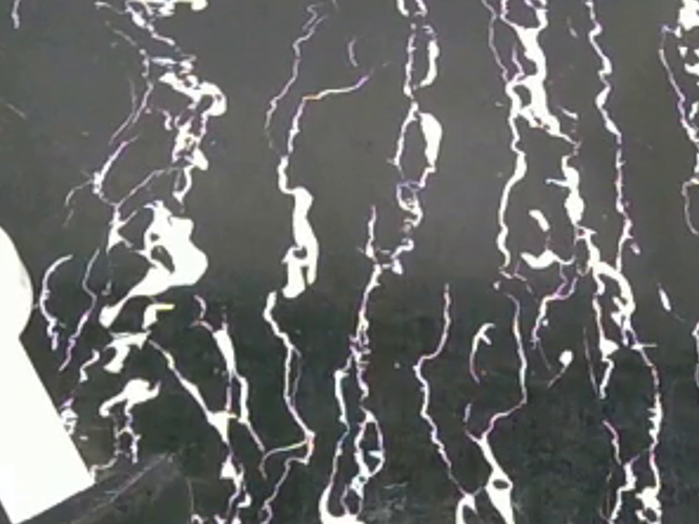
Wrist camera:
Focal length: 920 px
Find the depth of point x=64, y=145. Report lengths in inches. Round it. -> 16
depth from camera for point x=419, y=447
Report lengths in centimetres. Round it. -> 37
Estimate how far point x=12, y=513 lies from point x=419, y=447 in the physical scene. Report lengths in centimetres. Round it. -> 15
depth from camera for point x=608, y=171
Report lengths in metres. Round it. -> 0.44
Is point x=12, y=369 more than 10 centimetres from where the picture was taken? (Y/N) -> Y
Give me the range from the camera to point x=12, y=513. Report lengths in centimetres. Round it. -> 33
